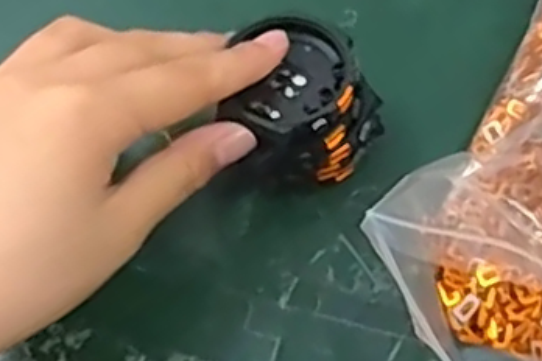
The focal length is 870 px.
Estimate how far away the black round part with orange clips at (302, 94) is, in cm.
32.8
